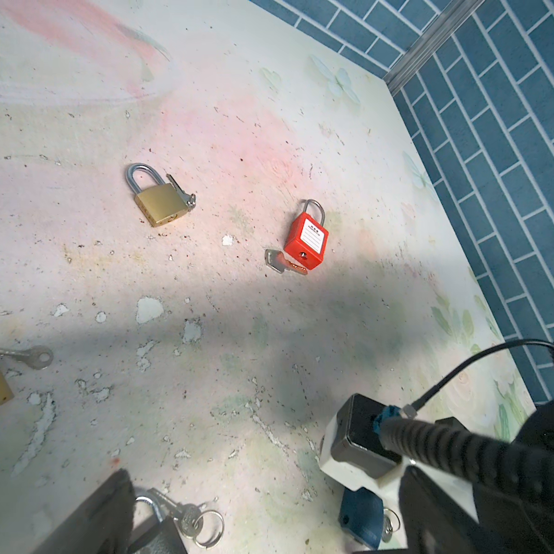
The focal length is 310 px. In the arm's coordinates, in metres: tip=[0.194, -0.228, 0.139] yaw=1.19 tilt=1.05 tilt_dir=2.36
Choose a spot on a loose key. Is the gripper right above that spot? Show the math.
Loose key: pixel (25, 356)
Where the gripper would land: (139, 475)
Error right in the picture ≈ -0.073 m
Error up in the picture ≈ 0.059 m
Picture right, in the arm's axes = (cos(yaw), sin(yaw)) = (cos(1.19), sin(1.19)) = (0.372, 0.928)
Picture up, in the arm's axes = (-sin(yaw), cos(yaw)) = (-0.928, 0.372)
Move = error right * picture right + error up * picture up = -0.073 * (0.372, 0.928) + 0.059 * (-0.928, 0.372) = (-0.082, -0.046) m
Target = tip + move = (0.194, -0.228) + (-0.082, -0.046) = (0.112, -0.274) m
Distance to move = sqrt((-0.082)^2 + (-0.046)^2) = 0.094 m
Lined up (within 0.02 m)? 0.094 >= 0.02, so no
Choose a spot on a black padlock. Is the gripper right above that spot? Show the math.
Black padlock: pixel (163, 527)
Where the gripper would land: (139, 475)
Error right in the picture ≈ 0.015 m
Error up in the picture ≈ -0.024 m
Picture right, in the arm's axes = (cos(yaw), sin(yaw)) = (cos(1.19), sin(1.19)) = (0.372, 0.928)
Picture up, in the arm's axes = (-sin(yaw), cos(yaw)) = (-0.928, 0.372)
Move = error right * picture right + error up * picture up = 0.015 * (0.372, 0.928) + (-0.024) * (-0.928, 0.372) = (0.028, 0.005) m
Target = tip + move = (0.194, -0.228) + (0.028, 0.005) = (0.222, -0.223) m
Distance to move = sqrt(0.028^2 + 0.005^2) = 0.028 m
Lined up (within 0.02 m)? 0.028 >= 0.02, so no
